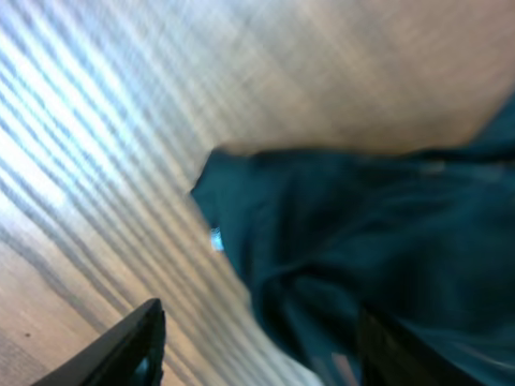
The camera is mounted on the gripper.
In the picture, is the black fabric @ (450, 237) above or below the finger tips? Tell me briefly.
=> In the picture, the black fabric @ (450, 237) is above the finger tips.
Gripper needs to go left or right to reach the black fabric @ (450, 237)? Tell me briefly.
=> The side of the gripper that the black fabric @ (450, 237) is on is the right.
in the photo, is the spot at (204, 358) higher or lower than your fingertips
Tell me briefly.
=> The spot at (204, 358) is lower in the photo.
